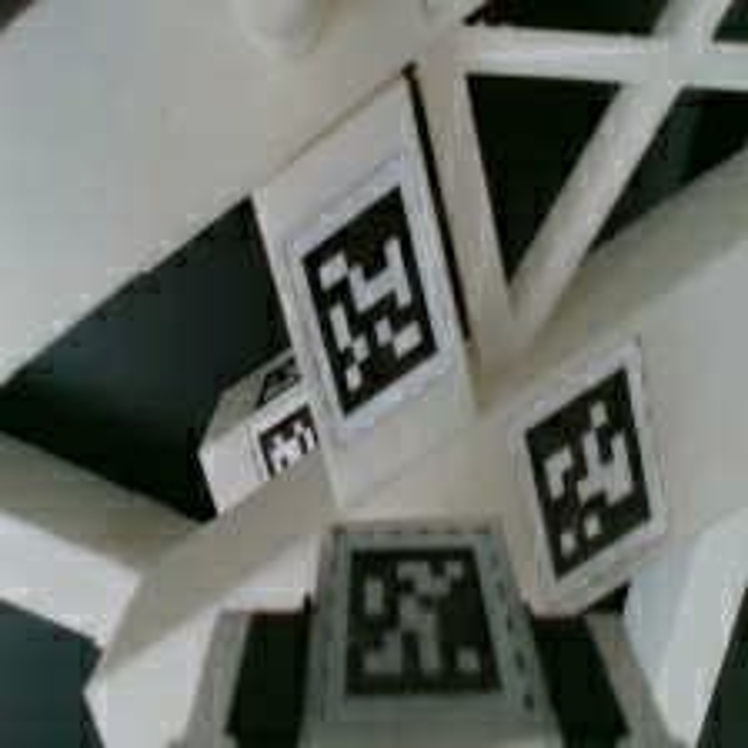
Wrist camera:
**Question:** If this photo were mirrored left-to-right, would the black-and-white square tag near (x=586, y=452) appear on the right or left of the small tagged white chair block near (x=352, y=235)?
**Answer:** Left

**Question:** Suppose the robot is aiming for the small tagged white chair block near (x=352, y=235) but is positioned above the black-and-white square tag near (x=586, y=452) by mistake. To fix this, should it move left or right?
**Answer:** Left

